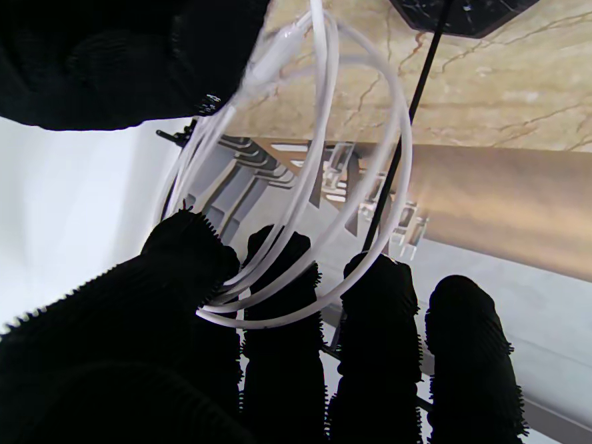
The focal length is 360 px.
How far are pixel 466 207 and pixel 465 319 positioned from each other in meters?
0.46

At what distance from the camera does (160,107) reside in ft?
0.38

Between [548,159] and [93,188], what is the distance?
1.52 metres

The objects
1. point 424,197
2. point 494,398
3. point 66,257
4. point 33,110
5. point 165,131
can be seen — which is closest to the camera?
point 494,398

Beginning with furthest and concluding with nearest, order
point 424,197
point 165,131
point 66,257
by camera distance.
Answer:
point 66,257 → point 165,131 → point 424,197

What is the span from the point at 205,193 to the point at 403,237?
589 mm

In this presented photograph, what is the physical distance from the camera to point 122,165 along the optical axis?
1517 mm

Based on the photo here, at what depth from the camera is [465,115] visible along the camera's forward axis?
411 mm

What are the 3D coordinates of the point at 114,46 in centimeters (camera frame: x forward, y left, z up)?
(10.6, 5.2, 5.0)

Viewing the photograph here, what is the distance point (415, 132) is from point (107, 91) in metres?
0.46

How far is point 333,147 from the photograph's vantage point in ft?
2.36

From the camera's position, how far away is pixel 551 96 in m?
0.33

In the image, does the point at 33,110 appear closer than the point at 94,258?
Yes

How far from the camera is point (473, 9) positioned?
24.4 centimetres

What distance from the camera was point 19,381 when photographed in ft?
0.16

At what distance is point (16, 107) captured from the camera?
114 mm

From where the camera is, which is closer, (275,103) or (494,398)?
(494,398)

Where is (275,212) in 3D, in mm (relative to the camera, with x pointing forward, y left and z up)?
(820, 46, 20)

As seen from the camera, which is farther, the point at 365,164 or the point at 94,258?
the point at 94,258

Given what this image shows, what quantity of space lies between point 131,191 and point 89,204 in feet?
0.55

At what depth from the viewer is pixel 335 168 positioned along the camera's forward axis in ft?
2.31

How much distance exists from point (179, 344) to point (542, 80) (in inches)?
14.14

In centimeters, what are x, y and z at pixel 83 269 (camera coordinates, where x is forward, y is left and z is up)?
(151.9, 90.0, -20.3)
